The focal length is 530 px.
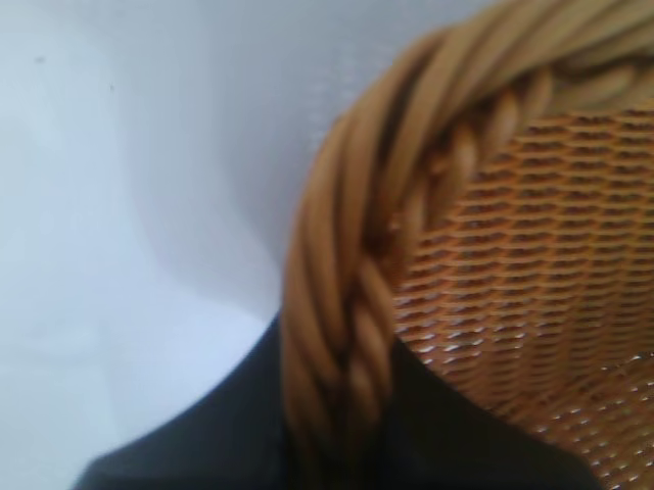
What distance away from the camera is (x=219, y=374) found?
22.3cm

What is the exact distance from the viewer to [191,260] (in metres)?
0.198

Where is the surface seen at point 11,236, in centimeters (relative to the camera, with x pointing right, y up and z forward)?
(-10.7, -0.2, 17.7)

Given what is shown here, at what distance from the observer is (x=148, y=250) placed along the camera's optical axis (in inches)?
7.55

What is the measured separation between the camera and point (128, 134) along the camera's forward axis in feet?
0.568

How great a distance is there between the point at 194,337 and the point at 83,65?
0.108 meters

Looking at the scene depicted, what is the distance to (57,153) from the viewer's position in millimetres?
170

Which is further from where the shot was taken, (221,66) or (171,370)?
(171,370)

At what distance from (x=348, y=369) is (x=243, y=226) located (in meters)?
0.116

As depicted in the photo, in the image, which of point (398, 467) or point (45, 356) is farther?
point (45, 356)

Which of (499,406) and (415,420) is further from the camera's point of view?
(499,406)

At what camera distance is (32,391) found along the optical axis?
0.203m

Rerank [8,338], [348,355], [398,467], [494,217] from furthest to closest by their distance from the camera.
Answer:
[8,338], [494,217], [348,355], [398,467]

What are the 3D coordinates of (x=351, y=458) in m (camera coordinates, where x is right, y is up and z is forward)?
(0.003, -0.038, 0.088)

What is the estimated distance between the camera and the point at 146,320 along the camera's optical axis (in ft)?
0.667

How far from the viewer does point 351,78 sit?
186 mm

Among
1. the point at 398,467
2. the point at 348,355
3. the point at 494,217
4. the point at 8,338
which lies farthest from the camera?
the point at 8,338

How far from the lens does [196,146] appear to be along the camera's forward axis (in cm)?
18.1

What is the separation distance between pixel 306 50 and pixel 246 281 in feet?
0.294

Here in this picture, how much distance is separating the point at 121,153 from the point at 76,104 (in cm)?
2.0

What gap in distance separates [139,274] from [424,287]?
0.104 m

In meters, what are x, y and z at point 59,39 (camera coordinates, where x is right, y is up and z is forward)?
(-0.081, 0.057, 0.157)

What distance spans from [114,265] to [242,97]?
0.076m
